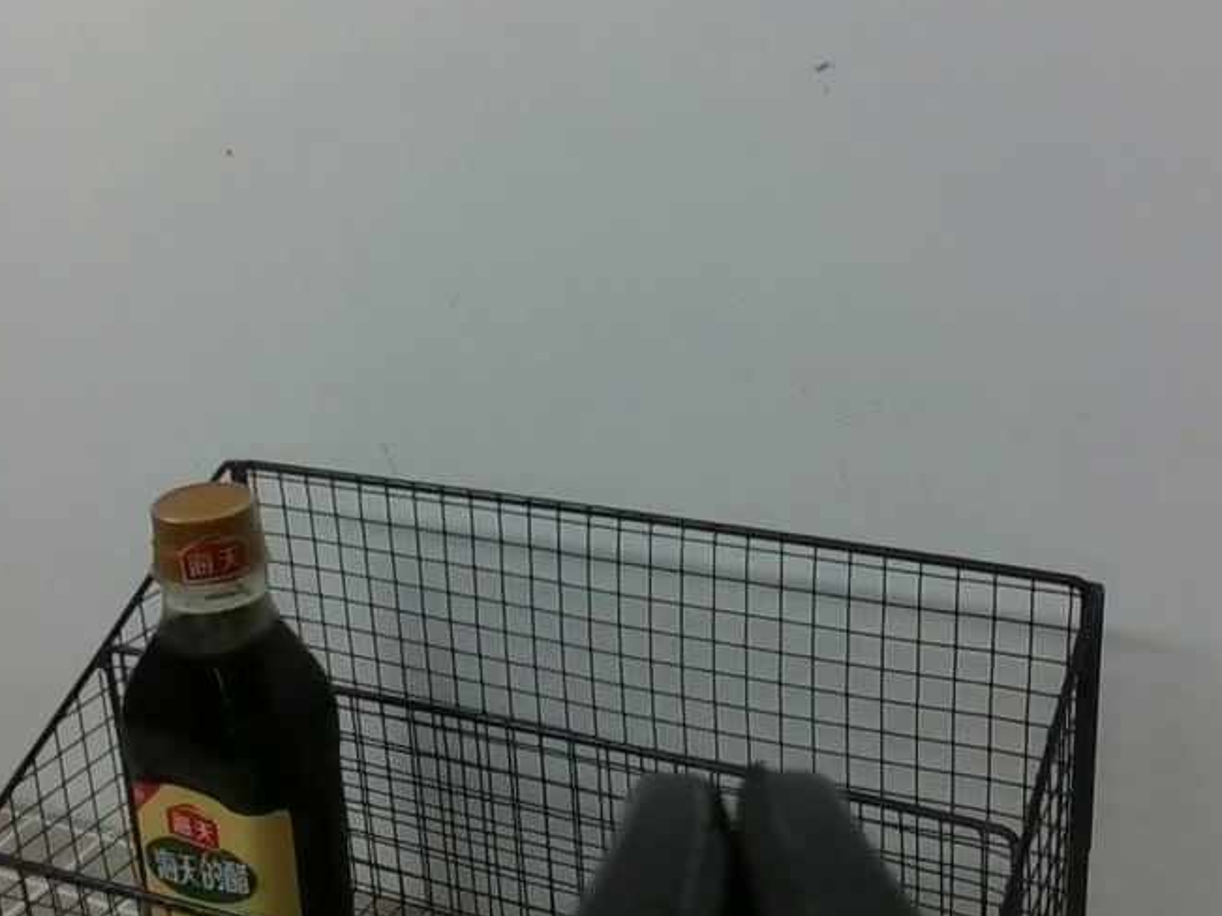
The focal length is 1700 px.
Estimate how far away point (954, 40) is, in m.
0.571
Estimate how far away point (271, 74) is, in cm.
70.4
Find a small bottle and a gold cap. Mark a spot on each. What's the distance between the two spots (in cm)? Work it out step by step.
Small bottle: pixel (228, 697), depth ≈ 56.1 cm
Gold cap: pixel (201, 519), depth ≈ 55.3 cm
Difference across the image ≈ 5.9 cm
Depth difference = 56.1 - 55.3 = 0.8 cm
Total distance = √(difference across the image² + depth difference²) = √(5.9² + 0.8²) = 6.0 cm
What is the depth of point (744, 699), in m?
0.706
